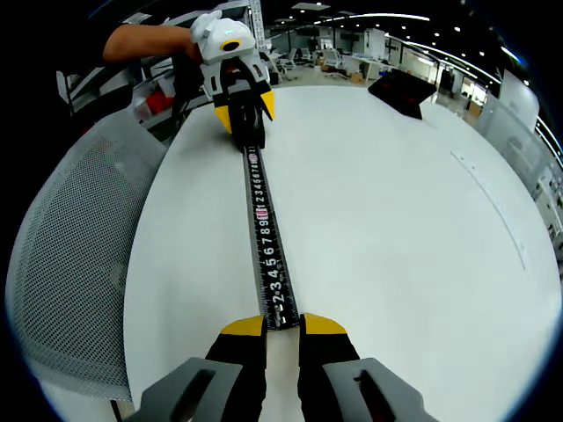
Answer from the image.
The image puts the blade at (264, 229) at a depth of 0.17 m.
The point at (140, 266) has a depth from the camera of 0.16 m.
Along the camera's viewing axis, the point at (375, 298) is 0.13 m out.
